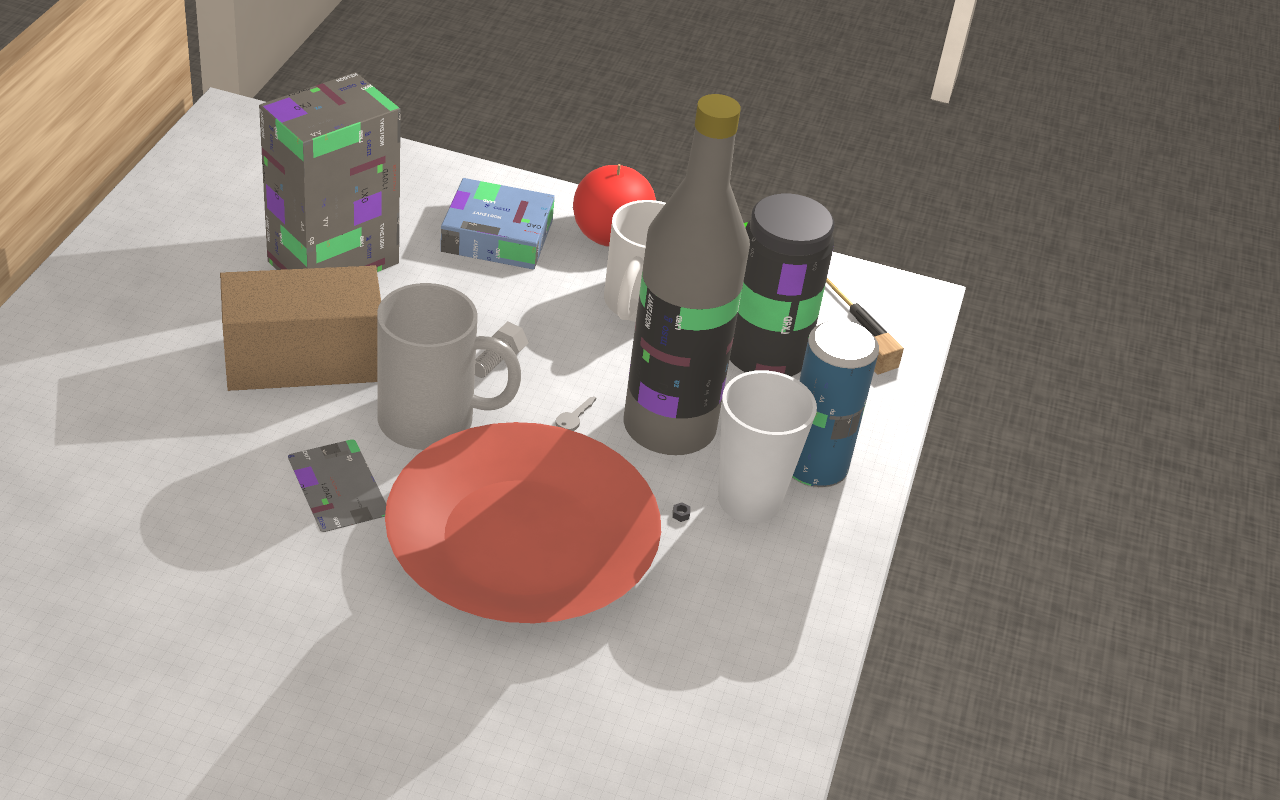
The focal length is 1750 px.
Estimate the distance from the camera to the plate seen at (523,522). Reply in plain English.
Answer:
It's 1.31 m away.
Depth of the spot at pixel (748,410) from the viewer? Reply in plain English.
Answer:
The depth is 1.33 m.
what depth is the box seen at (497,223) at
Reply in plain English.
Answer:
1.53 m or so.
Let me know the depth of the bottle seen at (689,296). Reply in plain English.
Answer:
Roughly 1.27 m.
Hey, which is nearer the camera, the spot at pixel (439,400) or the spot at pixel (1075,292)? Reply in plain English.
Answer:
It looks like the spot at pixel (439,400) is nearer.
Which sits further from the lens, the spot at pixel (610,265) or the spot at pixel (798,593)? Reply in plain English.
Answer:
The spot at pixel (610,265), by depth.
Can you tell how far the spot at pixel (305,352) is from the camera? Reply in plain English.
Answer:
It's about 1.37 m away.
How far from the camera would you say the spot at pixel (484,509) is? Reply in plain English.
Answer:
1.31 m from the camera.
